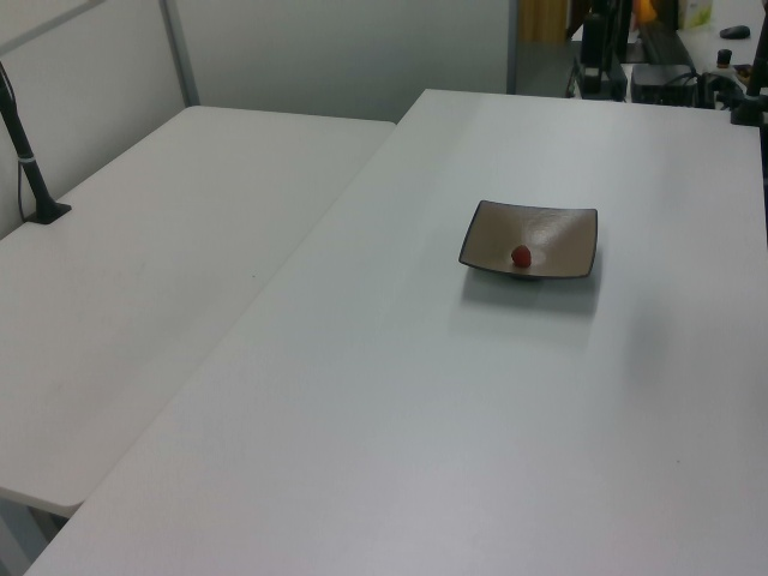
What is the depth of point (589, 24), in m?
0.906
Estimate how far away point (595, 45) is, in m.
0.913
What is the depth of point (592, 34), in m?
0.910
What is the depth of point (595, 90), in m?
0.966
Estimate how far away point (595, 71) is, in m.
0.946
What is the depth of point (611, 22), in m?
0.939
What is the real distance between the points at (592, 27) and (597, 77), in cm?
7.3
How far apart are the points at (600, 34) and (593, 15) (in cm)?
3.7
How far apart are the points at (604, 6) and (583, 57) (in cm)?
6.5
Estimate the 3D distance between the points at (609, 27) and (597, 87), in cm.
7.5
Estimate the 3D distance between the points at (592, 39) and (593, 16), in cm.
3.7
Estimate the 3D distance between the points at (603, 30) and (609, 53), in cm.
12.9
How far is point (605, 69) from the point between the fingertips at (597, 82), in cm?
4.4
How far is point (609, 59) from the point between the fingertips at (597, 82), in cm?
4.8
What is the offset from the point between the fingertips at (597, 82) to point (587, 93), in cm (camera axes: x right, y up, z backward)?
-2.3, -2.5, 3.6
